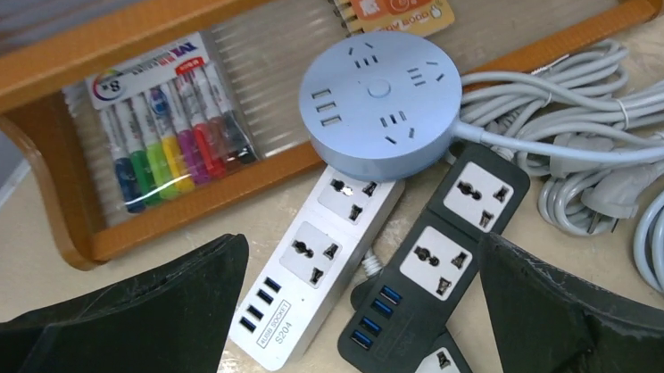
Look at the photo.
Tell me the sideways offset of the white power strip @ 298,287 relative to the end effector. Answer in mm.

48 millimeters left

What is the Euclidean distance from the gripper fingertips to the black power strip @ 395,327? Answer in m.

~0.106 meters

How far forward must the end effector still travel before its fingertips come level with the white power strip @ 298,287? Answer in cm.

~3.7 centimeters

